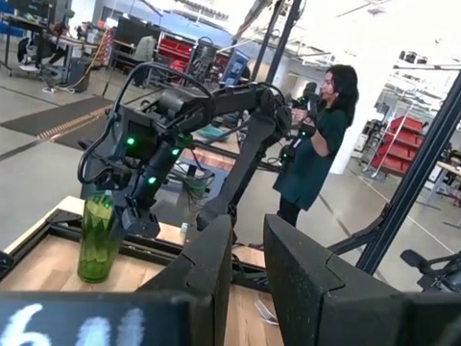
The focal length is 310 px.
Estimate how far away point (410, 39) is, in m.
4.75
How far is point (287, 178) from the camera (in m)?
2.03
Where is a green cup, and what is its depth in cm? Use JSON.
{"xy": [99, 249], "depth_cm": 58.3}
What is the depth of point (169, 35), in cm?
514.7
